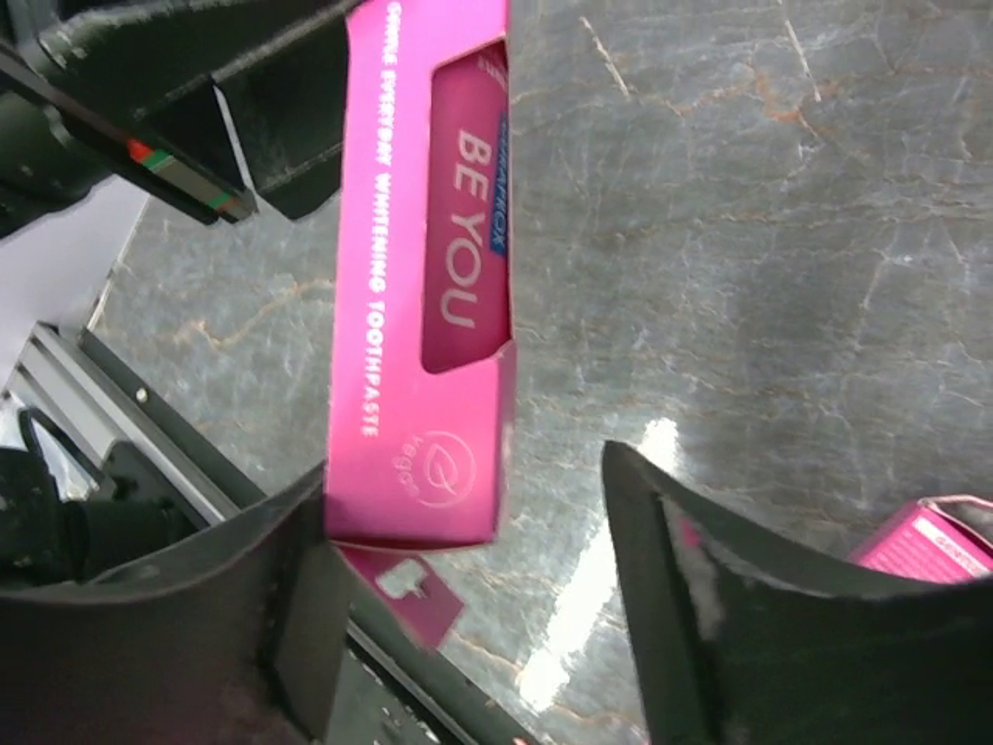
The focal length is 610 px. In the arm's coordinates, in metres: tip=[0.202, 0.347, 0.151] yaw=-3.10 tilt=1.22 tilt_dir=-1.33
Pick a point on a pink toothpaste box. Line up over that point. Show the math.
Pink toothpaste box: pixel (422, 356)
Going straight down, the gripper lands at: (485, 458)
Gap right in the image ~ 0.010 m (measured in the arm's xy plane; from this camera angle, the point appears left of the landing spot)
Gap up in the image ~ 0.013 m
Image right, in the arm's axes = (cos(yaw), sin(yaw)) = (cos(-3.10), sin(-3.10)) = (-0.999, -0.042)
Image up, in the arm's axes = (-sin(yaw), cos(yaw)) = (0.042, -0.999)
Move = gap right * image right + gap up * image up = 0.010 * (-0.999, -0.042) + 0.013 * (0.042, -0.999) = (-0.009, -0.013) m
Target = tip + move = (0.202, 0.347) + (-0.009, -0.013) = (0.193, 0.334) m
Distance to move = sqrt((-0.009)**2 + (-0.013)**2) = 0.016 m
Lined up before moving (within 0.02 m)? 0.016 < 0.02, so yes
